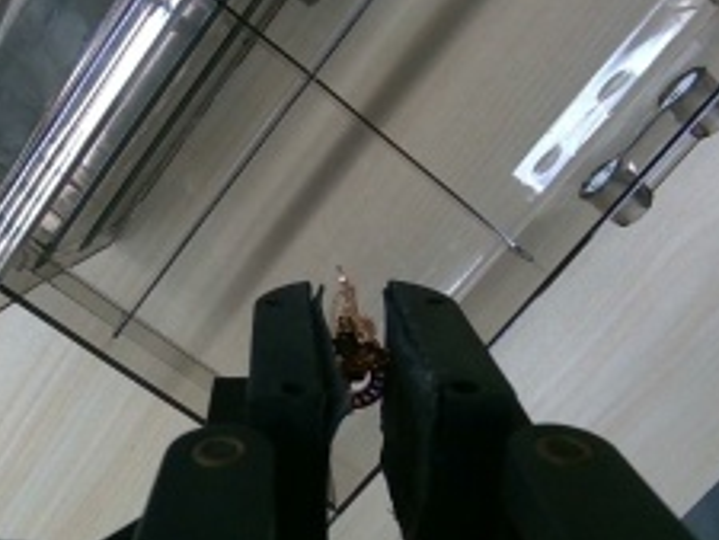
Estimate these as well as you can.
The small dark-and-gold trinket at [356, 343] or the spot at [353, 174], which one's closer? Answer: the small dark-and-gold trinket at [356, 343]
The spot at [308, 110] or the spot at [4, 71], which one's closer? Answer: the spot at [4, 71]
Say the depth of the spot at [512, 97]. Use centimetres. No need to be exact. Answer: approximately 23 cm
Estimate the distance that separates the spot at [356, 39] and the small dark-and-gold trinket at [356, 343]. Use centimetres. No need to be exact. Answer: approximately 14 cm
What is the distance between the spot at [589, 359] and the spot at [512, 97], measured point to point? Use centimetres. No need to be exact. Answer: approximately 9 cm
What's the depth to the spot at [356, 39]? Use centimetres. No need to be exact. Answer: approximately 22 cm
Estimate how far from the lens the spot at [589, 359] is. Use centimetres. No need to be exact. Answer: approximately 25 cm
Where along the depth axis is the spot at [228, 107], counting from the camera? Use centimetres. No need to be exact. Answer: approximately 22 cm
